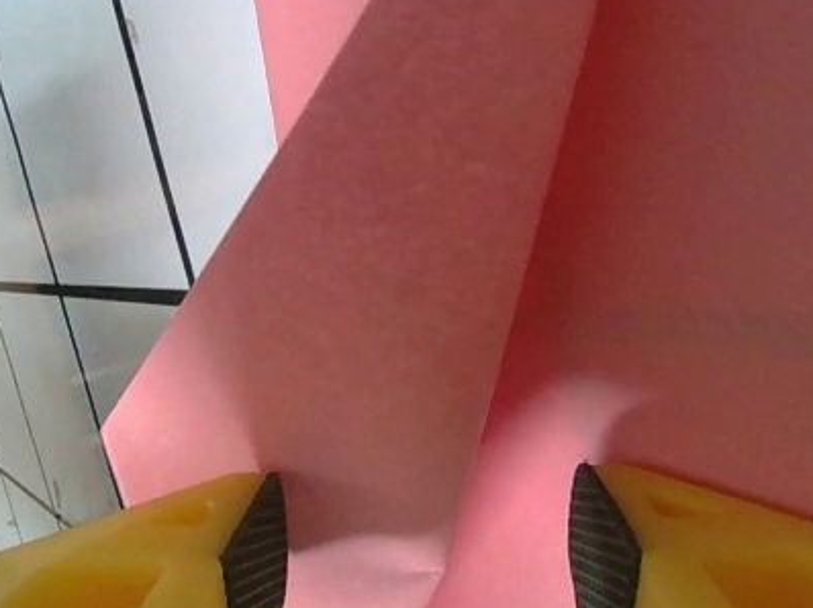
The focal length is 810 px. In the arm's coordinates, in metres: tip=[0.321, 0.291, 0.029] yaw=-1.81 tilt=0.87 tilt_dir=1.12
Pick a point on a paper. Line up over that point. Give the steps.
Paper: at (746, 249)
Spot straight below the gripper: (443, 502)
Error right in the image ≈ 0.026 m
Error up in the image ≈ 0.034 m
Image right, in the arm's axes = (cos(yaw), sin(yaw)) = (cos(-1.81), sin(-1.81)) = (-0.237, -0.972)
Image up, in the arm's axes = (-sin(yaw), cos(yaw)) = (0.972, -0.237)
Move = error right * image right + error up * image up = 0.026 * (-0.237, -0.972) + 0.034 * (0.972, -0.237) = (0.027, -0.033) m
Target = tip + move = (0.321, 0.291) + (0.027, -0.033) = (0.348, 0.258) m
Distance to move = sqrt(0.027^2 + (-0.033)^2) = 0.043 m
Lined up to begin with (within 0.02 m)? 0.043 >= 0.02, so no
